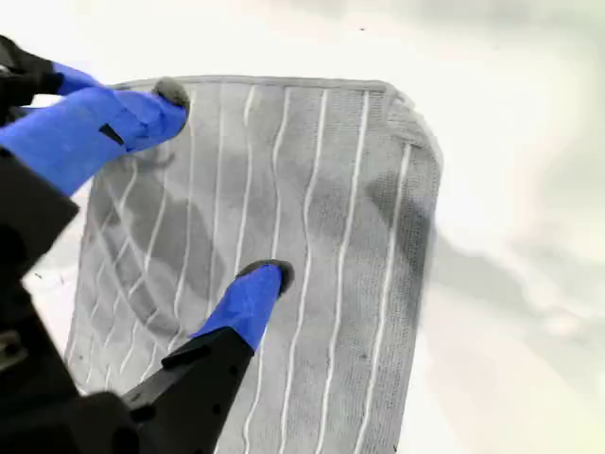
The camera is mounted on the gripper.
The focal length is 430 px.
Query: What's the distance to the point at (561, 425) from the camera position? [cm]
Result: 18.1 cm
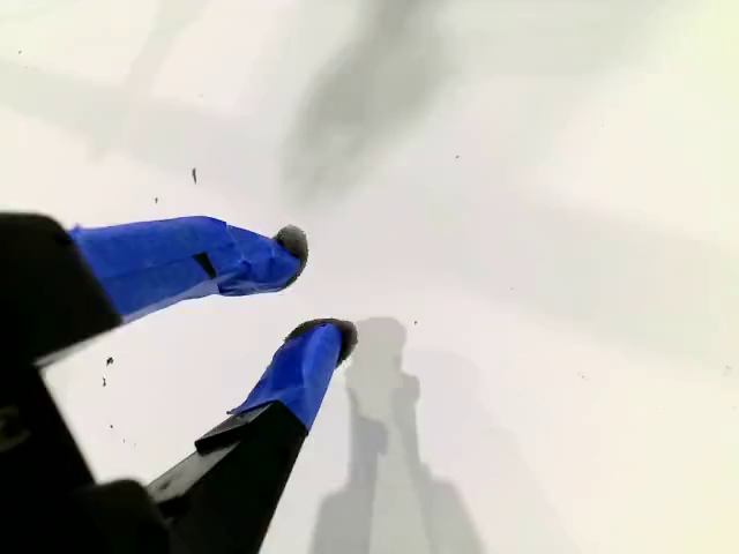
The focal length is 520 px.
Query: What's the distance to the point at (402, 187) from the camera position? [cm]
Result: 16.8 cm
